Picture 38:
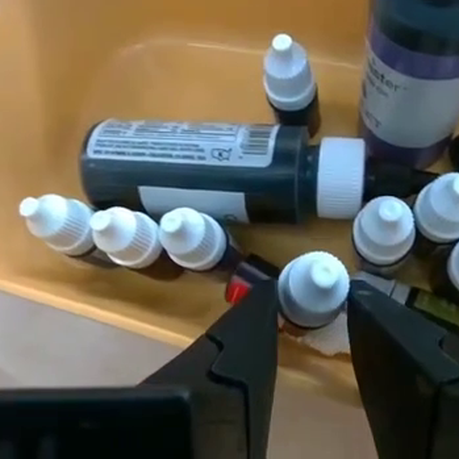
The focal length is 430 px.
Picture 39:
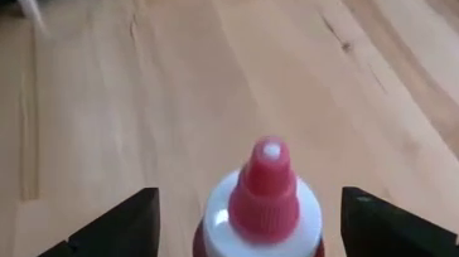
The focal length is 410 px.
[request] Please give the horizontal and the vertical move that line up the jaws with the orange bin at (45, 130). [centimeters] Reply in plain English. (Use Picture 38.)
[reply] The end effector points straight at the orange bin at (45, 130) after shifting 10.4cm to the left and 3.0cm up.
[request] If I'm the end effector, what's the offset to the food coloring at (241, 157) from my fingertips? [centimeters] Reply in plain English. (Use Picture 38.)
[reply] The TCP reaches the food coloring at (241, 157) after a tool-frame translation of 2.1cm to the left, 2.8cm up and 3.6cm forward.
